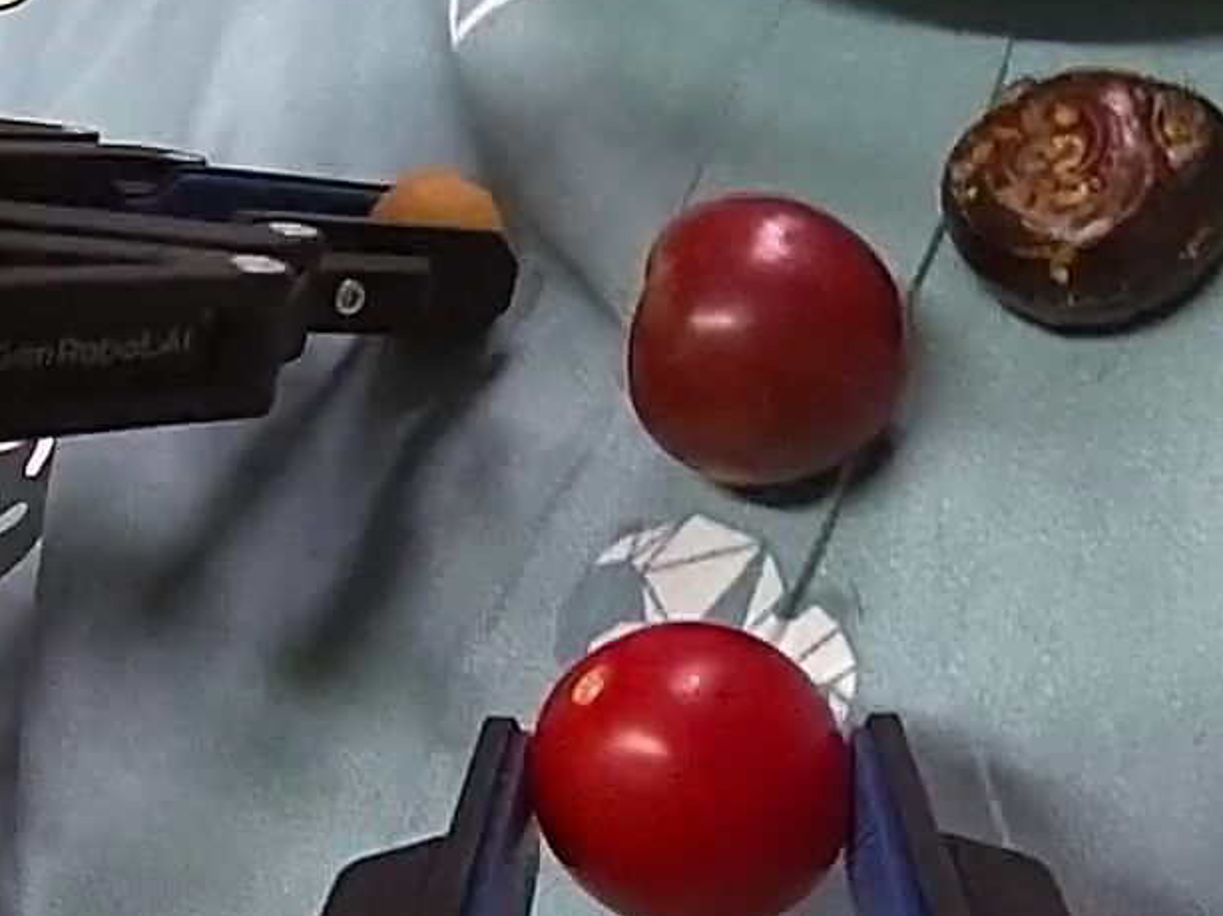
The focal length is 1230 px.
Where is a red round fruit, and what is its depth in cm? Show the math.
Pixel: (688, 765)
Opposite edges: (552, 849), (829, 711)
Size in pixels = sqrt((829 - 552)**2 + (849 - 711)**2) = 309 px
True size ~ 2.9 cm
Depth = focal length * true size / size in pixels = 1230 * 2.9 / 309 = 11.5 cm
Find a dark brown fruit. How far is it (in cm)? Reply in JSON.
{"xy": [1096, 190], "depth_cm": 15.6}
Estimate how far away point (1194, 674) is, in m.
0.143
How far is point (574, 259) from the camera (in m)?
0.212
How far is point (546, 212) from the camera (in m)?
0.220
